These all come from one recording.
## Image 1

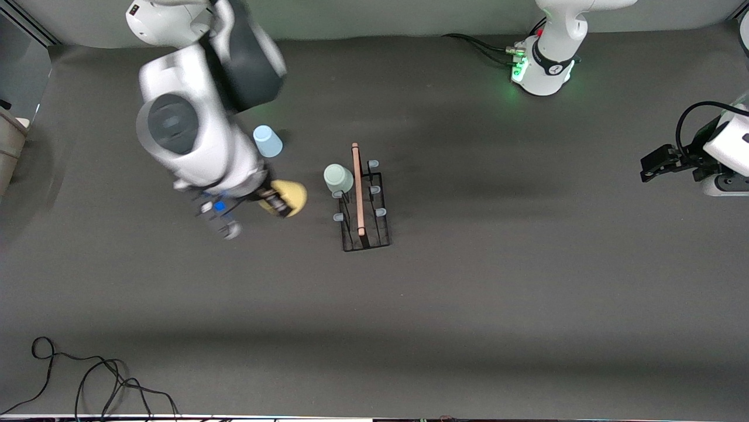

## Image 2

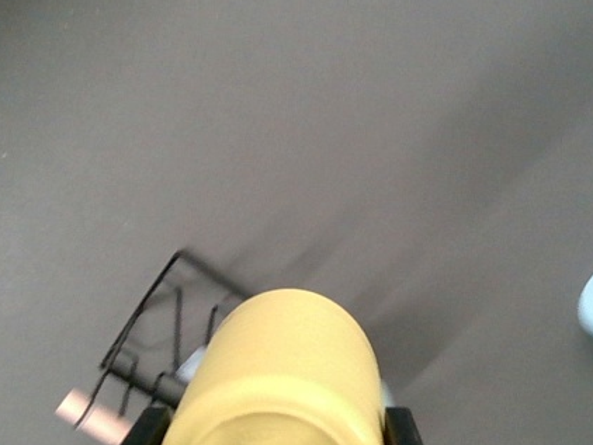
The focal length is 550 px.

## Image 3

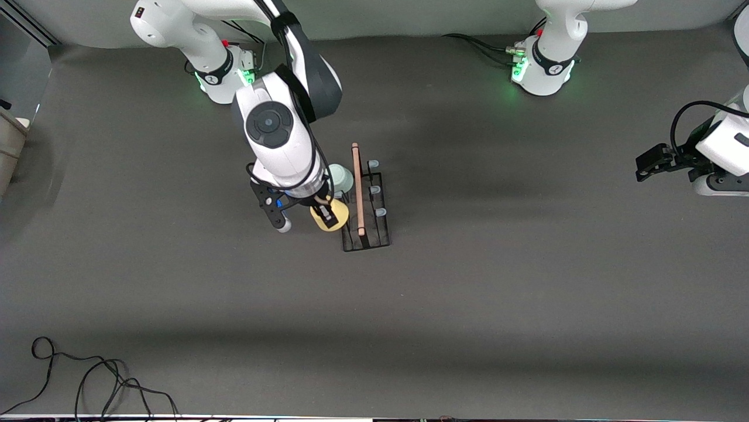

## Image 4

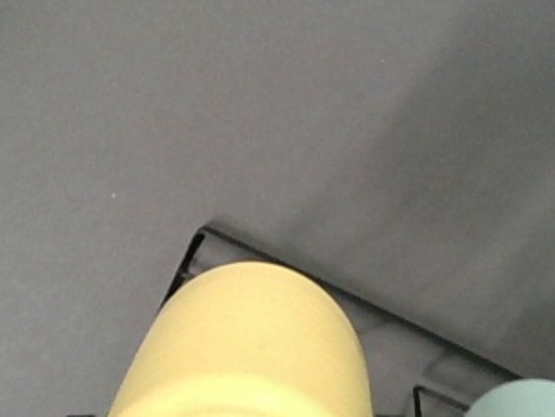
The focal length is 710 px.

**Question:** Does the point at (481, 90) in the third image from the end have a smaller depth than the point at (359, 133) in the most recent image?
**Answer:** no

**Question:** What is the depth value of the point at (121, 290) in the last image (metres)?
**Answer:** 0.385

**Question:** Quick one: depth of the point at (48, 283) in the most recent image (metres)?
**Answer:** 0.385

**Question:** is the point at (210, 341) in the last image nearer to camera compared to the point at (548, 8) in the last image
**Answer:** yes

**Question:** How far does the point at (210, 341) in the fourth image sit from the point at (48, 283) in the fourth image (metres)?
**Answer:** 0.262

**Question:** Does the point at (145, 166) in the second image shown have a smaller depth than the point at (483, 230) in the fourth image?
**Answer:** no

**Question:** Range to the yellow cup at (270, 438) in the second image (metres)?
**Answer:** 0.127

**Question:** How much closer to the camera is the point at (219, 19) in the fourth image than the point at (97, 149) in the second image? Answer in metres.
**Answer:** 0.098

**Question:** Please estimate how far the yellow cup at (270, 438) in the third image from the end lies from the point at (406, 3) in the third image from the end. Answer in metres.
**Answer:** 0.413

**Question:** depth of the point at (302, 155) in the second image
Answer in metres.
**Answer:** 0.473

